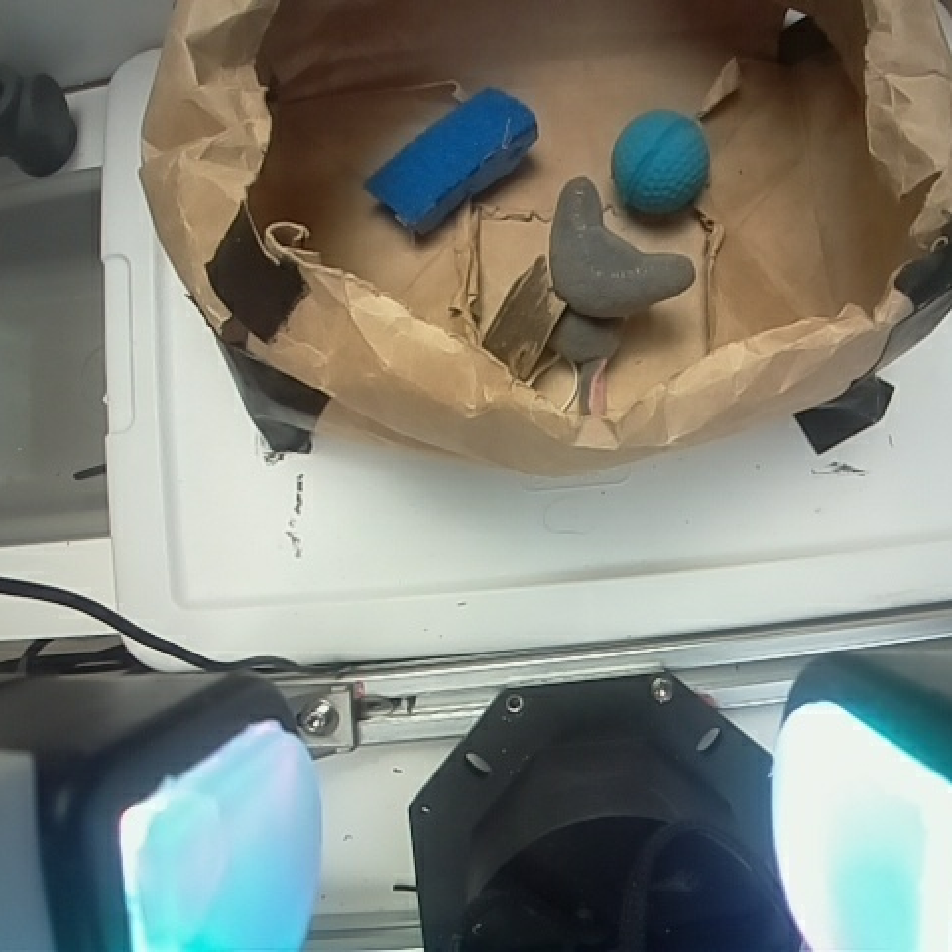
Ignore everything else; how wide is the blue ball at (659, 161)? About 3.9 centimeters.
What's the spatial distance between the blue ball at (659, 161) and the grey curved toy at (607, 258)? About 4.7 centimeters.
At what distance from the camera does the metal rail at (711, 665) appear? About 27.4 centimeters.
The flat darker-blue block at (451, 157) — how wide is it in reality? About 3.4 centimeters.
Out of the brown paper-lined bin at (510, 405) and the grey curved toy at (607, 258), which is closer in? The brown paper-lined bin.
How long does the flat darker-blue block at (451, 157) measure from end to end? About 6.9 centimeters.
